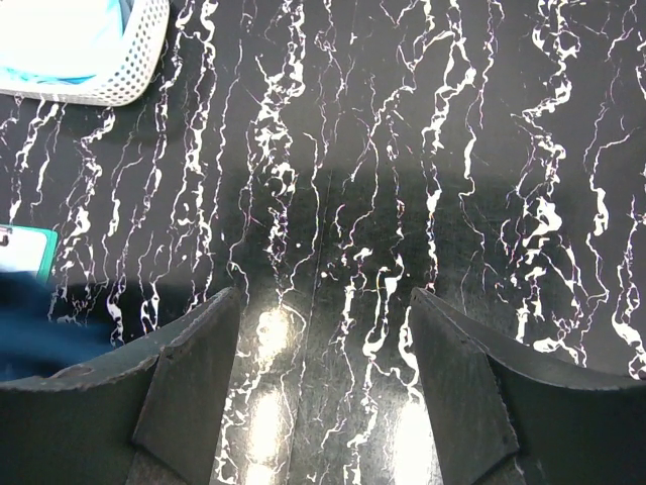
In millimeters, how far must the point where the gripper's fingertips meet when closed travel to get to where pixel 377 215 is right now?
335

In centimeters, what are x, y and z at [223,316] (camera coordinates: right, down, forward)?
(-3.4, 2.3, 12.9)

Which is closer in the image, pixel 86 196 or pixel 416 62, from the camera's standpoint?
pixel 416 62

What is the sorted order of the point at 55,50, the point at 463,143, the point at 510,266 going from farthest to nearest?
the point at 55,50 > the point at 463,143 > the point at 510,266

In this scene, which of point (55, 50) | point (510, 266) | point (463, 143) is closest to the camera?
point (510, 266)

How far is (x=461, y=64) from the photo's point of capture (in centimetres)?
48.1

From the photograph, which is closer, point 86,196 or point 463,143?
point 463,143

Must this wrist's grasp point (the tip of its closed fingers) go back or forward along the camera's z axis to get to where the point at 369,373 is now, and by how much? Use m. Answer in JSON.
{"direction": "forward", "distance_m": 0.298}

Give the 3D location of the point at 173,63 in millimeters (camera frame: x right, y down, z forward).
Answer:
(-224, -267, 569)

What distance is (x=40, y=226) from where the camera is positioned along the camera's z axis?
1.877 feet

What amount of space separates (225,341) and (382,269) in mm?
343

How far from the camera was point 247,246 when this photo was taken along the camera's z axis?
50.1 cm

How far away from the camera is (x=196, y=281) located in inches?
20.00

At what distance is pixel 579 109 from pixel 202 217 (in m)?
0.47

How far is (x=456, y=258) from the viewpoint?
448mm

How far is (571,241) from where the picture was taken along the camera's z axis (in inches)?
16.75

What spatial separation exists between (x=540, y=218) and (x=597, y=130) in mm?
118

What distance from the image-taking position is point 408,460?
16.74 inches

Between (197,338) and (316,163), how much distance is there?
0.42 meters

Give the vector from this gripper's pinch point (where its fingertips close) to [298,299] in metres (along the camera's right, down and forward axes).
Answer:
(-0.033, 0.044, 0.328)

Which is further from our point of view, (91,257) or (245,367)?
(91,257)

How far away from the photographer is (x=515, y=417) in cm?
6.7

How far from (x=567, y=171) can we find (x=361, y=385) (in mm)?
333

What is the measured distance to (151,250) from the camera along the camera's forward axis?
1.734 ft

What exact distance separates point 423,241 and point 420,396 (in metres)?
0.17

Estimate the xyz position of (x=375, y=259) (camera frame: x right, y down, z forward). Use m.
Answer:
(0.058, 0.014, 0.466)

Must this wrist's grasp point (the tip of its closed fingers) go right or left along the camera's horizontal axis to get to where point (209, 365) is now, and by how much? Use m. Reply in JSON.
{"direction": "left", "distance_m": 0.032}
